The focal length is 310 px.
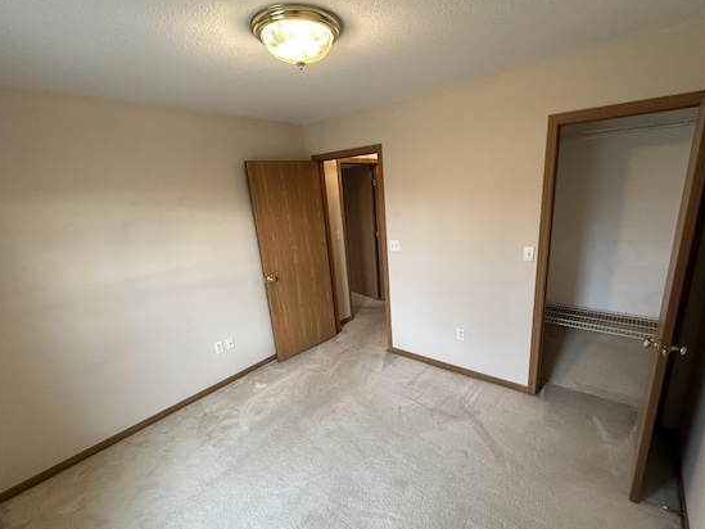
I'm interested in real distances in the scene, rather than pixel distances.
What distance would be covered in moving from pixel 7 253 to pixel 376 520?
8.03 feet

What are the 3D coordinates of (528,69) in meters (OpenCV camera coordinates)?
(1.10, -1.20, 1.96)

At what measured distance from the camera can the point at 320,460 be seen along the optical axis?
191cm

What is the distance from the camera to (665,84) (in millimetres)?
1558

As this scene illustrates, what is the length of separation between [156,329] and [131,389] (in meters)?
0.45

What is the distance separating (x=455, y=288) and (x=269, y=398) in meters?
1.79

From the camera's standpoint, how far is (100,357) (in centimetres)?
219

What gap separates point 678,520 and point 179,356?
10.5 feet

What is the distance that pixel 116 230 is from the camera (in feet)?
7.31

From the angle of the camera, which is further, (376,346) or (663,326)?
(376,346)

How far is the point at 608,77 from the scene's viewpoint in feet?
5.60

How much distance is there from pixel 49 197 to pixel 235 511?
6.84 feet

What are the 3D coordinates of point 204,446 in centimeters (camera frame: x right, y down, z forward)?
(-99, 124, 214)

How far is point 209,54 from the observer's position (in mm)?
1618

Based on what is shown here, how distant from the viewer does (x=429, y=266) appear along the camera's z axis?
8.83ft

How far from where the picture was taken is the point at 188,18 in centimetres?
131

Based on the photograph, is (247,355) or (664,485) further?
(247,355)

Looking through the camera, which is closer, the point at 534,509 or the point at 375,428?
the point at 534,509

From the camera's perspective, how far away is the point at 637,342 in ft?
9.40

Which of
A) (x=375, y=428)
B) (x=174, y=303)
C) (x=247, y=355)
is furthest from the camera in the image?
(x=247, y=355)

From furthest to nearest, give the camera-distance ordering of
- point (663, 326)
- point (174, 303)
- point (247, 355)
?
point (247, 355) → point (174, 303) → point (663, 326)

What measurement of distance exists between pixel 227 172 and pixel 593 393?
11.3 ft

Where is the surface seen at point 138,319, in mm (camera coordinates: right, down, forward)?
(-1527, 403, 2340)
